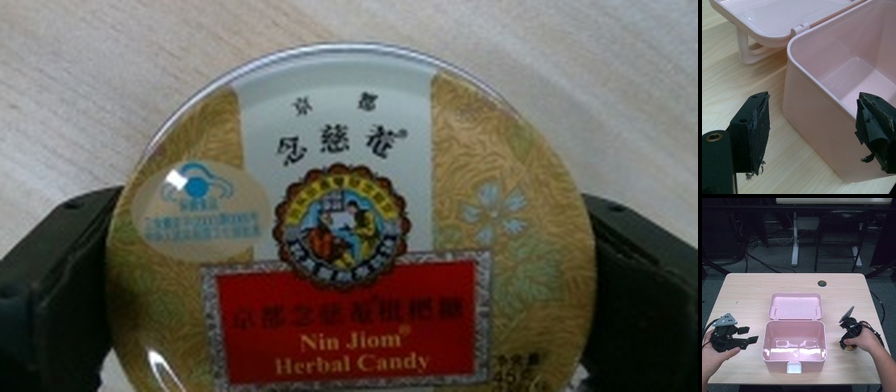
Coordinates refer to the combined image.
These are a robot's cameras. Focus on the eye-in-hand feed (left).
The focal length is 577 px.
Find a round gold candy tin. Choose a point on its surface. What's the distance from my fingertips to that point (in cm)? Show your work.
Where the fingertips would meet: at (327, 218), depth ≈ 11.2 cm
Round gold candy tin: at (352, 276), depth ≈ 7.0 cm
Forward = object depth - fingertip depth = 7.0 - 11.2 = -4.2 cm
Right of the fingertips ≈ 0.0 cm
Down from the fingertips ≈ 0.5 cm
Total distance = √(forward² + right² + down²) = √((-4.2)² + 0.0² + 0.5²) = 4.2 cm
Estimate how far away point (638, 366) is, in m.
0.069
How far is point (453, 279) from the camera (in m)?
0.069
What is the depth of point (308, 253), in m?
0.069
